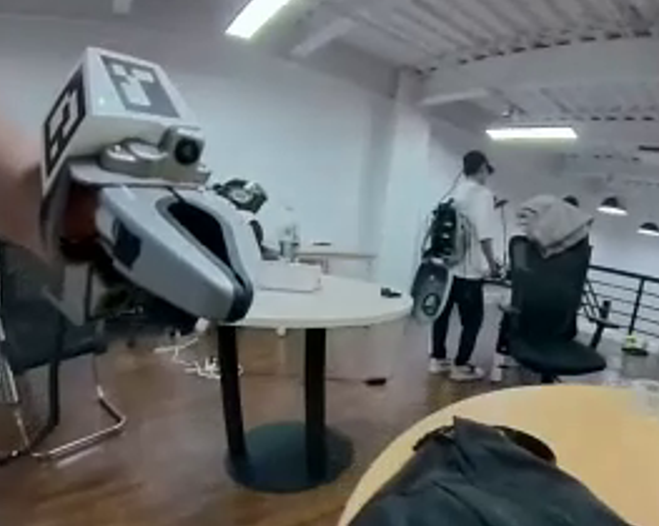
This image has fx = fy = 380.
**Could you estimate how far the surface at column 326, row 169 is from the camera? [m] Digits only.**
4.40

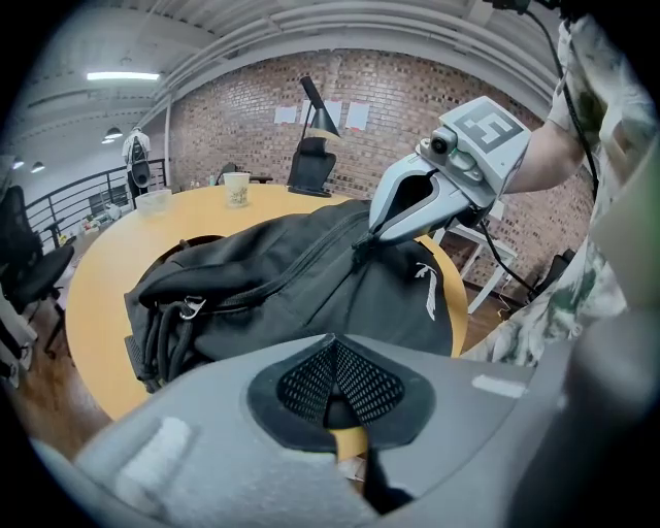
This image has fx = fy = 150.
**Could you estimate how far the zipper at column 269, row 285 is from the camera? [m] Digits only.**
0.12

